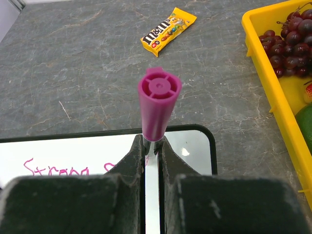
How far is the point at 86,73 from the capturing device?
46.7 cm

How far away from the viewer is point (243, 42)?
0.398 m

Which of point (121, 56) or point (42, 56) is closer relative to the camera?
point (121, 56)

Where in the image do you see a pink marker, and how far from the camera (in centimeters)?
(157, 104), 6.2 centimeters

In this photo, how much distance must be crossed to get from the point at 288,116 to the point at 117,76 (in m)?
0.337

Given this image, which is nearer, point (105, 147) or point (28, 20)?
point (105, 147)

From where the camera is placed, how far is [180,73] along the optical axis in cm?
40.0

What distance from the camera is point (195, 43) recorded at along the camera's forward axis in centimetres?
42.6

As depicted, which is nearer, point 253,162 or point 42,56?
point 253,162

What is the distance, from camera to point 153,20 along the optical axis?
48.9 cm

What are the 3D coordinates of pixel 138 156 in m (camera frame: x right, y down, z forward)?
(-0.009, 0.022, 0.105)

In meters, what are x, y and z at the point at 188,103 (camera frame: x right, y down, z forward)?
(0.065, -0.025, 0.367)

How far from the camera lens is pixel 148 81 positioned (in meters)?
0.062

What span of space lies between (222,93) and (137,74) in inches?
7.31

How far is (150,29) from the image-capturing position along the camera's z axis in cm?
47.8

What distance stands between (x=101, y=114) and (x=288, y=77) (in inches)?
14.28

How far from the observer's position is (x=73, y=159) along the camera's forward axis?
231mm

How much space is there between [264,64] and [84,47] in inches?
17.15
